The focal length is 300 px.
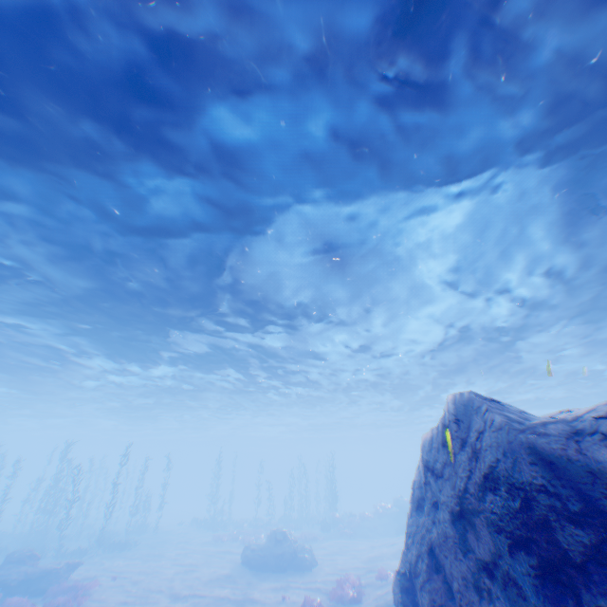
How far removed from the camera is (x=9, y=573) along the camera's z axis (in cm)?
1573

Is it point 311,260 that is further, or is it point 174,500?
point 174,500

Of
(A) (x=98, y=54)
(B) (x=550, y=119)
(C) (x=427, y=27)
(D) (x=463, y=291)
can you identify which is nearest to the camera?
(C) (x=427, y=27)

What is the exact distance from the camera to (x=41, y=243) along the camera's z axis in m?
11.0

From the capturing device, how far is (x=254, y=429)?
54812mm

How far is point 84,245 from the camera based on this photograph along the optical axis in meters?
11.0

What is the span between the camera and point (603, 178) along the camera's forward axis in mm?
8375

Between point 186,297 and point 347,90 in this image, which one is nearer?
point 347,90

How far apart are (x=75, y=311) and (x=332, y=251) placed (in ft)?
44.9

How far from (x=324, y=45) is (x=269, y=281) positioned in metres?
8.39

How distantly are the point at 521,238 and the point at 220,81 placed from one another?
10428 mm

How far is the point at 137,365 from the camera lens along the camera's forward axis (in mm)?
23250

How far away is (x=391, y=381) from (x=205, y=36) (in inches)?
1014

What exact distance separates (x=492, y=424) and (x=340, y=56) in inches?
286

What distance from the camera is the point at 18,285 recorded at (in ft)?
44.2

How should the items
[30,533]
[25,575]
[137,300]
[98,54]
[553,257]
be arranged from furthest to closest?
[30,533], [25,575], [137,300], [553,257], [98,54]

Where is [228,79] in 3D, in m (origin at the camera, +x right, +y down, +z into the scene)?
(-1.58, -4.70, 6.36)

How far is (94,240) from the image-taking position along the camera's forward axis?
35.4 feet

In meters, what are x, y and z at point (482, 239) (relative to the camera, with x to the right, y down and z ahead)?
(6.22, -2.23, 10.55)

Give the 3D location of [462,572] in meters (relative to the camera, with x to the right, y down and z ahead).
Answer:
(2.46, 4.16, 4.70)

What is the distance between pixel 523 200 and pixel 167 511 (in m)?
63.9

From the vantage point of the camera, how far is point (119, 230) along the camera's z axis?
10359 mm

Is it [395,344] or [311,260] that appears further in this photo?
[395,344]
